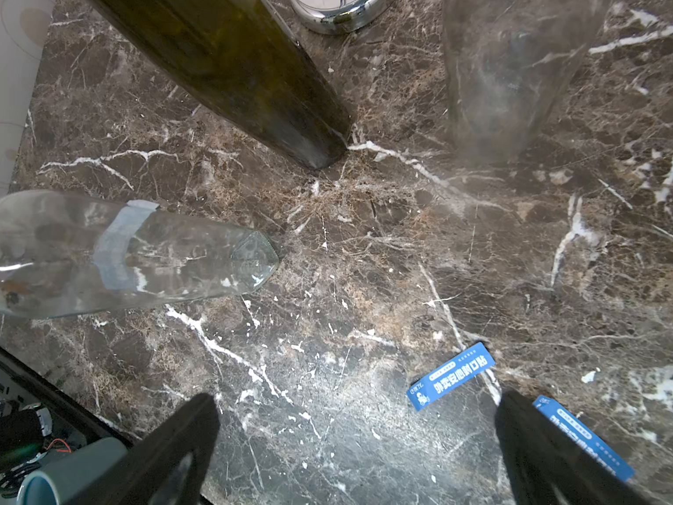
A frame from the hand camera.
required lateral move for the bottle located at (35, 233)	left
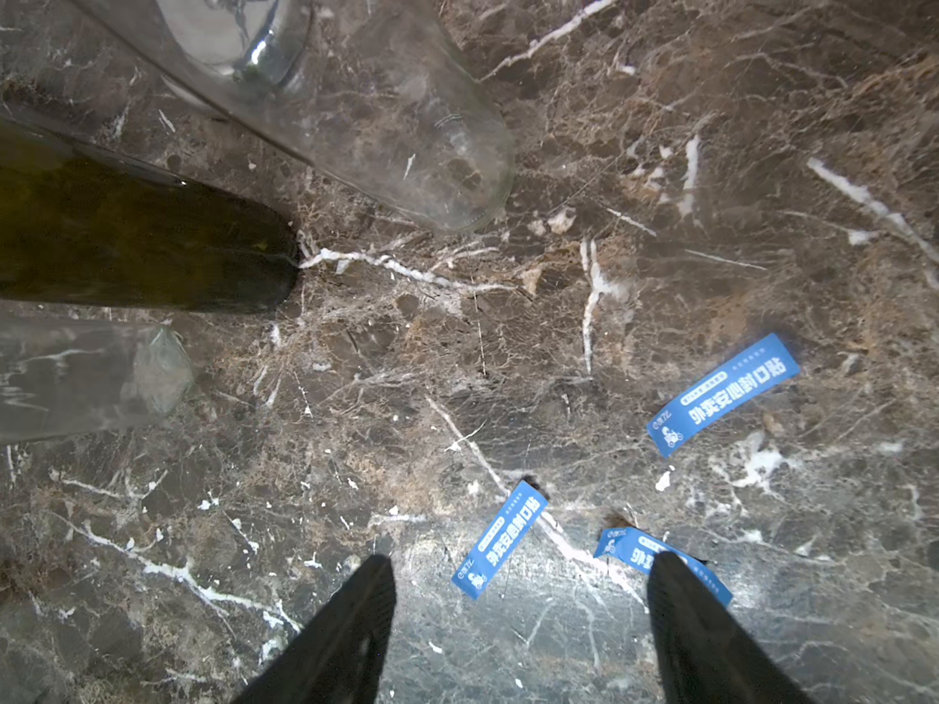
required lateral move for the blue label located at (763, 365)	right
